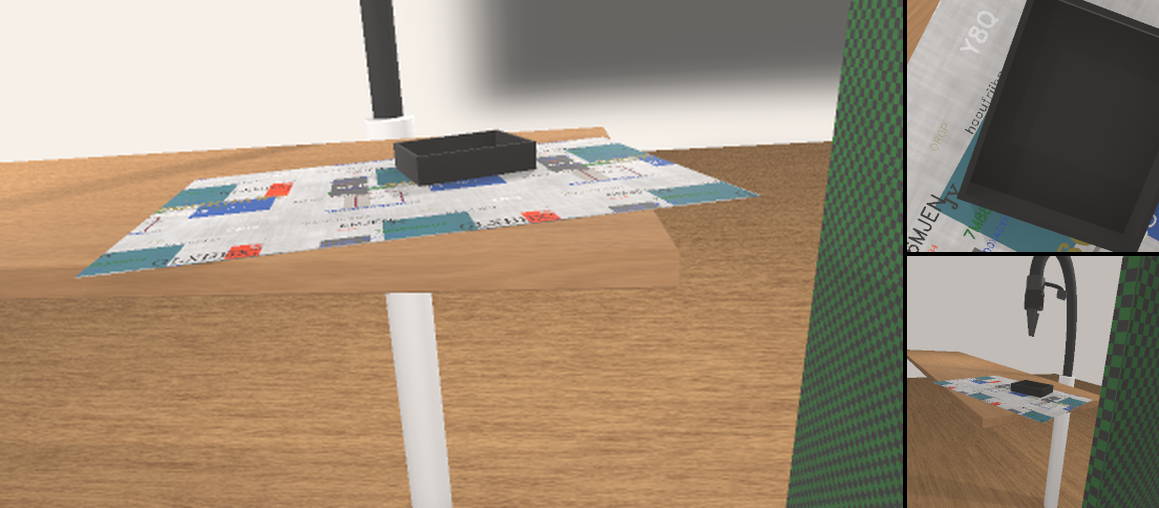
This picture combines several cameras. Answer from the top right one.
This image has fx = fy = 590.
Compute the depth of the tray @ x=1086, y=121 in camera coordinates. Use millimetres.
Around 372 millimetres.
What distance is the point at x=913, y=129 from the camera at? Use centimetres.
Approximately 37.4 centimetres.
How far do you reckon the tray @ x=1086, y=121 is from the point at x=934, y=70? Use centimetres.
That's roughly 10.0 centimetres.
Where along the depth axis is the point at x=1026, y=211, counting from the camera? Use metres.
I'd say 0.361 metres.
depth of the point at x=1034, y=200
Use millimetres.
Around 382 millimetres.
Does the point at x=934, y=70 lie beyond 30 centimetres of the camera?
Yes.
